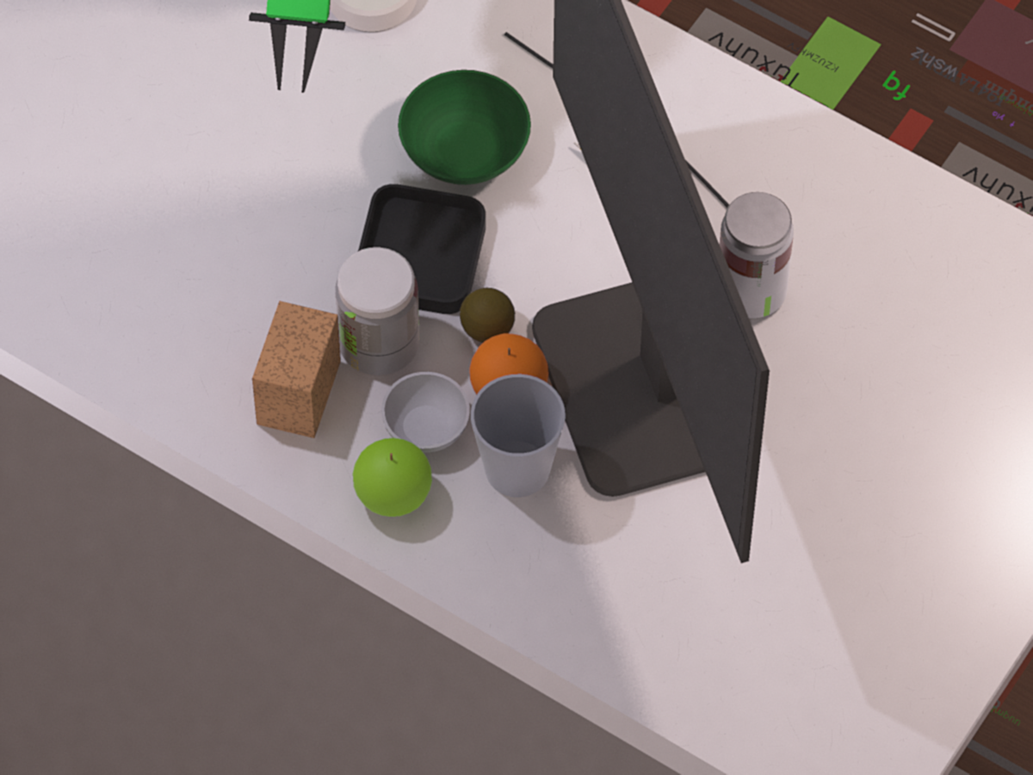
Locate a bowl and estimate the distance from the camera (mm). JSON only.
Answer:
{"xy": [426, 411], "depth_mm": 4108}

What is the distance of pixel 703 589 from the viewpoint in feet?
13.18

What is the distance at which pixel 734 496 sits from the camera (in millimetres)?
3818

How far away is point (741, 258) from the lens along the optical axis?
13.358ft

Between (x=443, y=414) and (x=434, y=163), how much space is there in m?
0.29

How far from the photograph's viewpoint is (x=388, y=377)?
4132mm

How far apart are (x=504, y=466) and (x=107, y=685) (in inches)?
16.82

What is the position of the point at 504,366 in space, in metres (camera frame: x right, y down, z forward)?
(-0.012, -0.020, 4.060)

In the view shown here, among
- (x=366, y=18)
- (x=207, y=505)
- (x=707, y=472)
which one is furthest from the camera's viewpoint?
(x=366, y=18)

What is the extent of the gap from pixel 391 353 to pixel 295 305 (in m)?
0.10

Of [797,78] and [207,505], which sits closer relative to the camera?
[207,505]

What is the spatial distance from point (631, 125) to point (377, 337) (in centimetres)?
38.4

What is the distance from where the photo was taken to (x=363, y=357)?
161.48 inches

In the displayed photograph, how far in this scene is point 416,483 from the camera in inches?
157.81

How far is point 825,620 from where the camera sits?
13.128 ft

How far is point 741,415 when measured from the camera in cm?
369.5

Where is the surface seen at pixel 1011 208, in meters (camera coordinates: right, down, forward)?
(0.492, -0.177, 4.231)

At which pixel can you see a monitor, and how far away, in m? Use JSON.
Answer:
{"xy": [681, 316], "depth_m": 3.836}

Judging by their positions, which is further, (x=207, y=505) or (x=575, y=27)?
(x=575, y=27)
